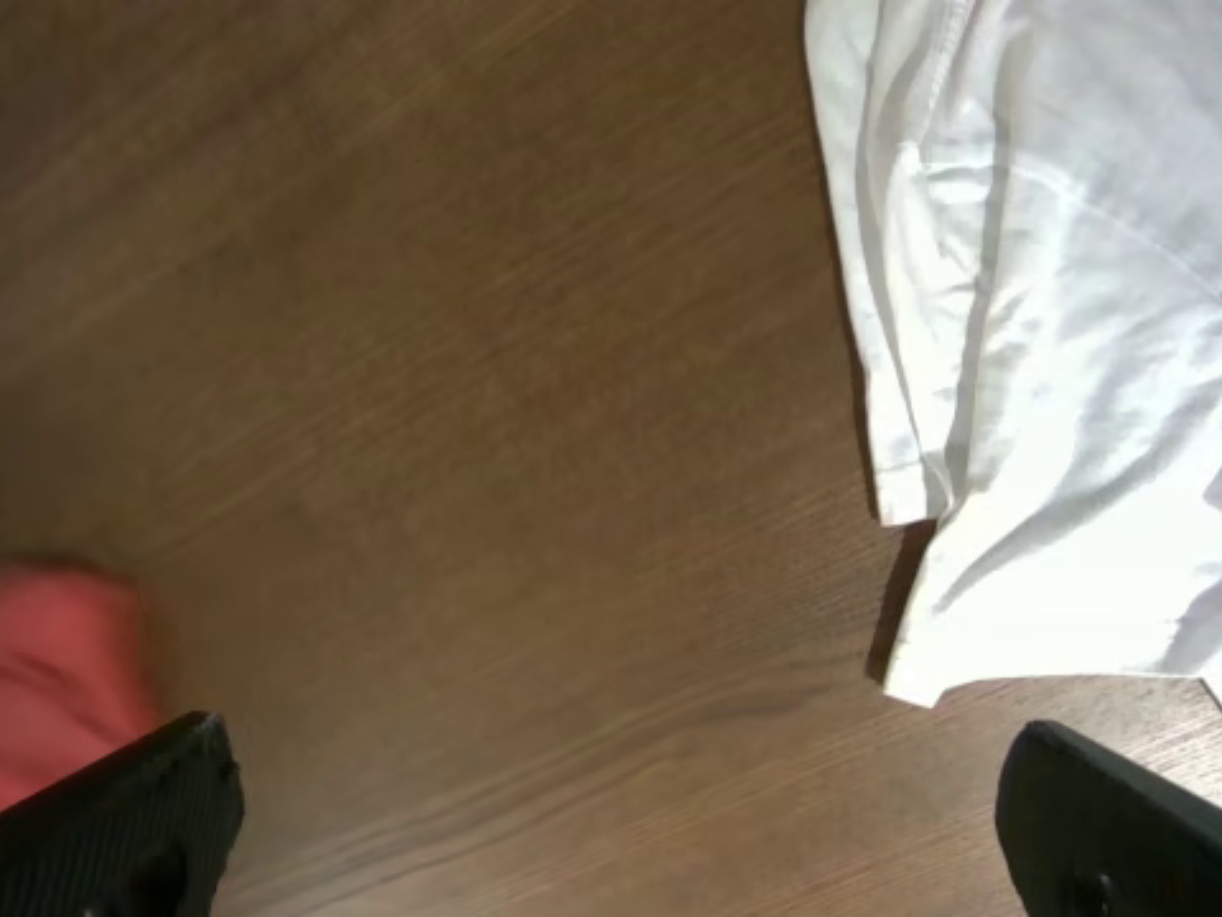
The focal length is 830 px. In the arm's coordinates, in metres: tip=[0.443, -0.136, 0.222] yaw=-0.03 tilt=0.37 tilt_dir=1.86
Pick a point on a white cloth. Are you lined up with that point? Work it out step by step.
White cloth: at (1139, 189)
Going straight down, the gripper lands at: (691, 498)
Gap right in the image ≈ 0.153 m
Gap up in the image ≈ 0.113 m
Image right, in the arm's axes = (cos(yaw), sin(yaw)) = (cos(-0.03), sin(-0.03)) = (1.000, -0.030)
Image up, in the arm's axes = (-sin(yaw), cos(yaw)) = (0.030, 1.000)
Move = gap right · image right + gap up · image up = 0.153 · (1.000, -0.030) + 0.113 · (0.030, 1.000) = (0.156, 0.108) m
New position = tip + move = (0.443, -0.136) + (0.156, 0.108) = (0.599, -0.028) m
Length of the move = √(0.156² + 0.108²) = 0.190 m
Lined up (within 0.02 m)? 0.190 ≥ 0.02, so no
